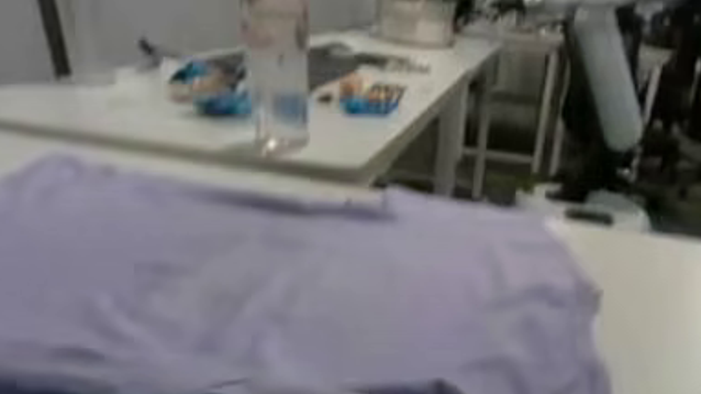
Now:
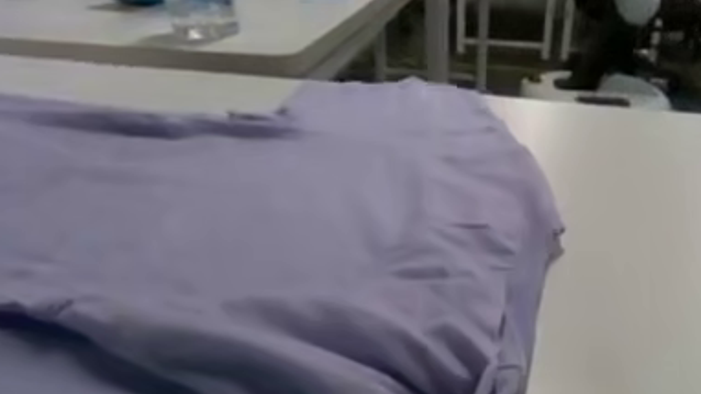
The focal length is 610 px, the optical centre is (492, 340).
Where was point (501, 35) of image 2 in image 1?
[497, 148]
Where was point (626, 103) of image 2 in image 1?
[610, 220]
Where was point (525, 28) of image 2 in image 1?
[518, 143]
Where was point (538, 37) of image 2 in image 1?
[529, 152]
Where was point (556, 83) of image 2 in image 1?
[547, 194]
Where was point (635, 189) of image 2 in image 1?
[638, 294]
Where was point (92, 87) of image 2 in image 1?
[206, 183]
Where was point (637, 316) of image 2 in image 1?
[645, 383]
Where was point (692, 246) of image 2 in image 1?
[682, 338]
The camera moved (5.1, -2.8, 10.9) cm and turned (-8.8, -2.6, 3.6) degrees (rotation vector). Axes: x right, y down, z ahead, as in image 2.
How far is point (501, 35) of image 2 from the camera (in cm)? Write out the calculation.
Match in image 1: (497, 148)
Lens distortion: small
With the camera's turn undone = (497, 148) rotated by (8.8, 2.6, -3.6) degrees = (510, 38)
Parallax in x = 510 - 501 = 9 px, too small to triangulate
Depth: about 361.6 cm
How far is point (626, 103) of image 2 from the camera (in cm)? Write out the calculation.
Match in image 1: (610, 220)
Lens distortion: small
With the camera's turn undone = (610, 220) rotated by (8.8, 2.6, -3.6) degrees = (634, 108)
Parallax in x = 634 - 626 = 8 px, too small to triangulate
Depth: about 209.1 cm
